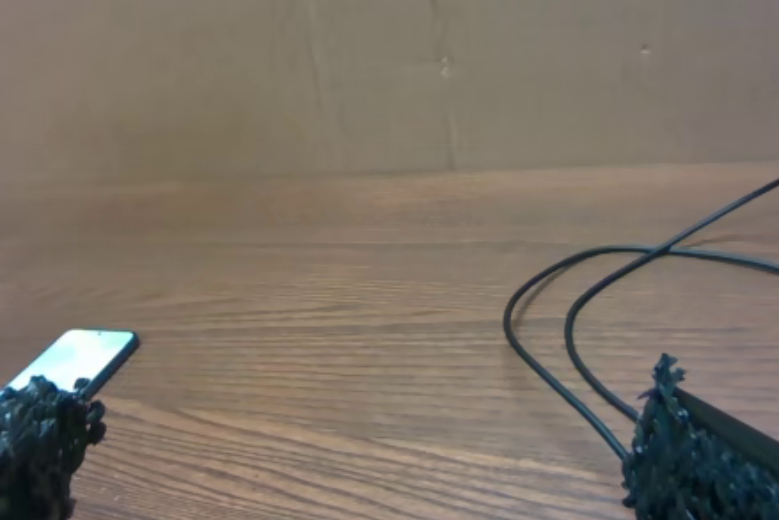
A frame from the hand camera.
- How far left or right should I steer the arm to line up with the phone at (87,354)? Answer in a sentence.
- Compared with the fingertips, the phone at (87,354) sits off to the side by 0.216 metres to the left.
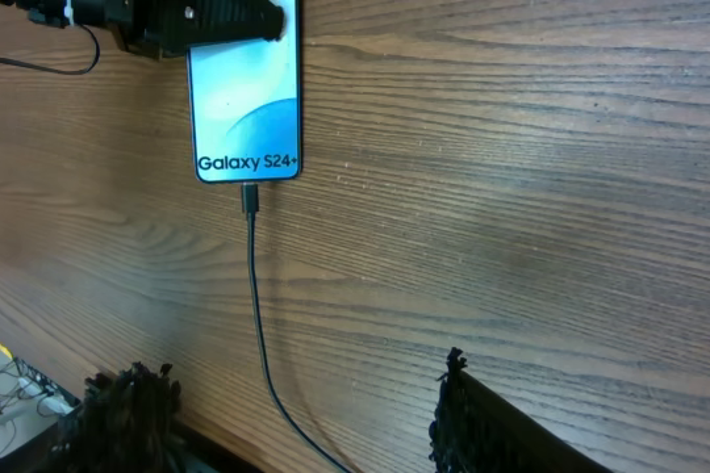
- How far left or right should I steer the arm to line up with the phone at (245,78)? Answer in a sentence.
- Compared with the fingertips, the phone at (245,78) sits off to the side by 0.044 metres to the left.
